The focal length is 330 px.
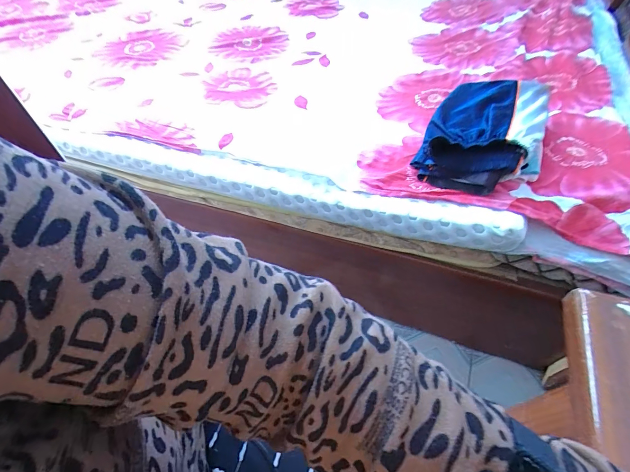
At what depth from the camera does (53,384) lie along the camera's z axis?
123 mm

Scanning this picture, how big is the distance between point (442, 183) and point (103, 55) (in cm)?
110.1

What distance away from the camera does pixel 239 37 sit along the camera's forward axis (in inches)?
40.77

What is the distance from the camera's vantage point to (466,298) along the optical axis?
0.69 m

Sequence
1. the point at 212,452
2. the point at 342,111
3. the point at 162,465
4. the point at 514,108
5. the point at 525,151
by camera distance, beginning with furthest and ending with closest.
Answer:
1. the point at 342,111
2. the point at 514,108
3. the point at 525,151
4. the point at 212,452
5. the point at 162,465

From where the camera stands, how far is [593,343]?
0.22 m

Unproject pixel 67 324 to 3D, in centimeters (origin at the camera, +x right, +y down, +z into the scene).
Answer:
(-8.8, 3.2, 11.6)

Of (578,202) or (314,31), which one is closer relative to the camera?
(578,202)

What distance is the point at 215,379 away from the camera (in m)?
0.14

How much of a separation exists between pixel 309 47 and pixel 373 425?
110.8 centimetres

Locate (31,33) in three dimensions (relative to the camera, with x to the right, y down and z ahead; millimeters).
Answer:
(-964, -688, 1112)

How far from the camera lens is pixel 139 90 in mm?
921

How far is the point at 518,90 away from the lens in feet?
2.17

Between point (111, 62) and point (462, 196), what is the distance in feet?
3.55

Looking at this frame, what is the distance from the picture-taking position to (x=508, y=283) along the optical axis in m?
0.62

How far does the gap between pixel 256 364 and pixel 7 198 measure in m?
0.11

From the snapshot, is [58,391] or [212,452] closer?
[58,391]

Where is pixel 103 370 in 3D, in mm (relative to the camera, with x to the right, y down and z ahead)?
(-81, 52, 126)

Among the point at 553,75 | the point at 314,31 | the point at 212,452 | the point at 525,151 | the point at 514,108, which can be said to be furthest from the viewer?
the point at 314,31

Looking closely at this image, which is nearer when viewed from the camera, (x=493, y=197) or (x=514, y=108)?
(x=493, y=197)

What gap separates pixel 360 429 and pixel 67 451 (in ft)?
0.45

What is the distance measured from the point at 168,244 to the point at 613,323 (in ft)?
0.96

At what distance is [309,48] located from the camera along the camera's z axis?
102.6 centimetres
